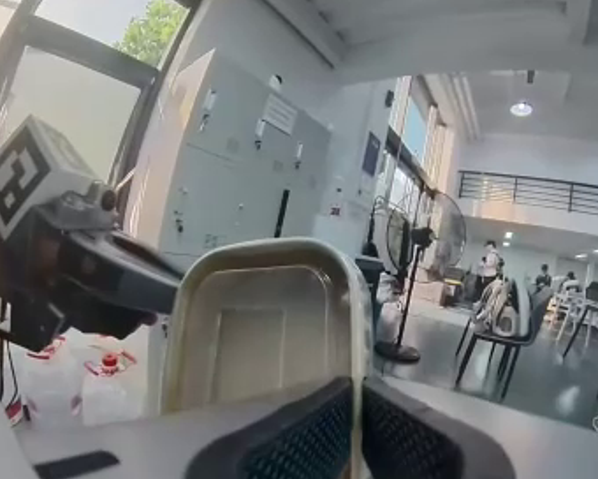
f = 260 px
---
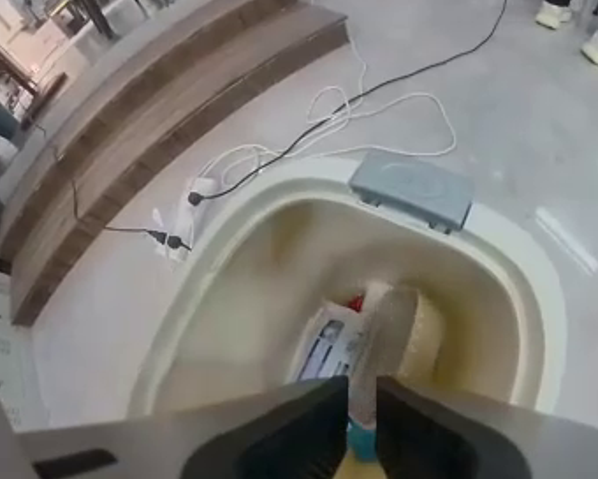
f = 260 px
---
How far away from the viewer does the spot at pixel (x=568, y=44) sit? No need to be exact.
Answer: 0.5 m
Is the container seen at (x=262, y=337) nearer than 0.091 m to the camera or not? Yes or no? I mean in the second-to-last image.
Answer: no
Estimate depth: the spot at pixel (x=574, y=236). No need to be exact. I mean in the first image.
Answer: 4.1 m
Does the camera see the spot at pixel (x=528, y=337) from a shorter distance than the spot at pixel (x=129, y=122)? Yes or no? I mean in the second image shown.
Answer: yes
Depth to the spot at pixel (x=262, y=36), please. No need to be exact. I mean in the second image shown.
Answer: 0.9 m
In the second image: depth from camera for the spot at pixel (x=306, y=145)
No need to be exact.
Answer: 0.7 m
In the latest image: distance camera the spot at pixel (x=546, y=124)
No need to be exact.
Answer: 0.5 m
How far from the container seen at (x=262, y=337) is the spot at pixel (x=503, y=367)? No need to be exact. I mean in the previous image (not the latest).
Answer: 2.5 m
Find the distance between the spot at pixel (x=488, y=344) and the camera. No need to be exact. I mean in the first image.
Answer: 2.4 m
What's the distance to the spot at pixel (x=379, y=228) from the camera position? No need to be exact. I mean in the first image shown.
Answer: 3.2 m
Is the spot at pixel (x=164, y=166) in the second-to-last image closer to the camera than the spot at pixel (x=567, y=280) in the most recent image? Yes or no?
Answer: no
